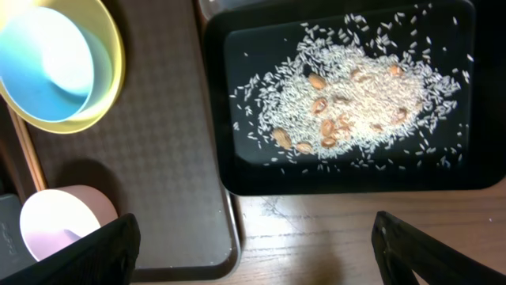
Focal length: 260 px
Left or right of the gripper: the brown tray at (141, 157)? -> Left.
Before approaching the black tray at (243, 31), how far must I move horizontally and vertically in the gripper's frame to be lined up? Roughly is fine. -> 1 cm left, 6 cm up.
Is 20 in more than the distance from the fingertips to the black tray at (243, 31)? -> Yes.
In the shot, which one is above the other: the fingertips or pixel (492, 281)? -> The fingertips.
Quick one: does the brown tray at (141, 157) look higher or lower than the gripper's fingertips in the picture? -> Higher.
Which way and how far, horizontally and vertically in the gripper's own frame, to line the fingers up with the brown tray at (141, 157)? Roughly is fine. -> 14 cm left, 9 cm down.
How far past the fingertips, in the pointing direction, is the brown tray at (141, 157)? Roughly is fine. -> 22 cm.
